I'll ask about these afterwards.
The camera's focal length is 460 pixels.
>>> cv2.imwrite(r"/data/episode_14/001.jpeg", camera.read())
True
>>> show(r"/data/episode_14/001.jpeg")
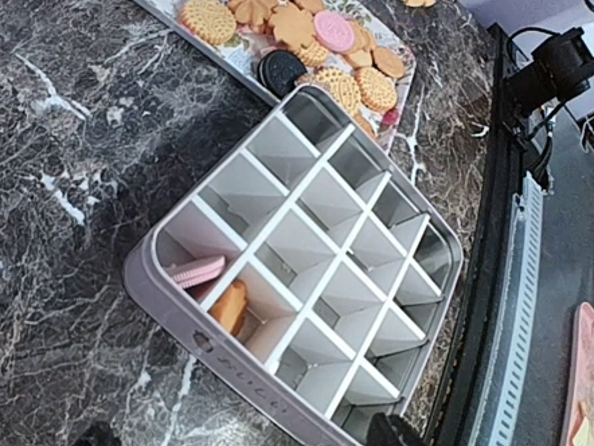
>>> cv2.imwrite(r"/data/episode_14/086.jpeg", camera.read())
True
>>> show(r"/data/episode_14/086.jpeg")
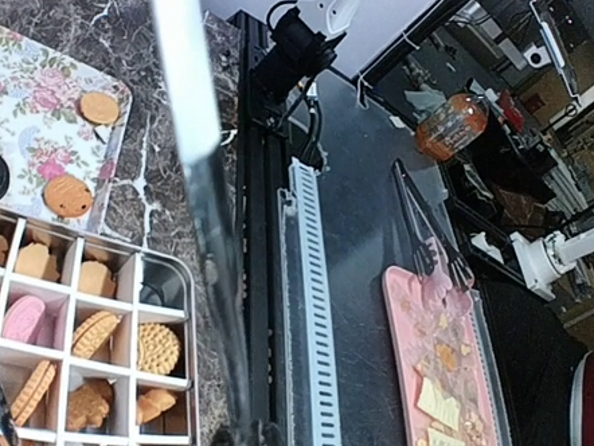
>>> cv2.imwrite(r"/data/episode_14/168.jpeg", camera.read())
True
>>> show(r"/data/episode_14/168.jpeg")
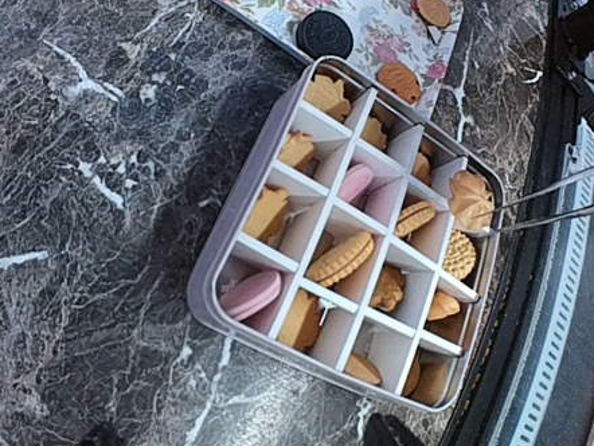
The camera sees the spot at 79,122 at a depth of 0.262 m.
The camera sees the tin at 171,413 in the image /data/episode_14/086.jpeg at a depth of 0.293 m.
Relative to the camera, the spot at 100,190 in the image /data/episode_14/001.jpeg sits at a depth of 0.260 m.
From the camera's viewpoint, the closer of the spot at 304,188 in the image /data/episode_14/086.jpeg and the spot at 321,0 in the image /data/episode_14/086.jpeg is the spot at 321,0 in the image /data/episode_14/086.jpeg.
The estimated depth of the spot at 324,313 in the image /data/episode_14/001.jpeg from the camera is 0.312 m.
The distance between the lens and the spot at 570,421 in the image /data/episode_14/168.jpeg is 0.412 m.
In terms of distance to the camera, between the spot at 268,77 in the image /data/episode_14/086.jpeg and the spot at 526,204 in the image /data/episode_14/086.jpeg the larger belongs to the spot at 526,204 in the image /data/episode_14/086.jpeg.
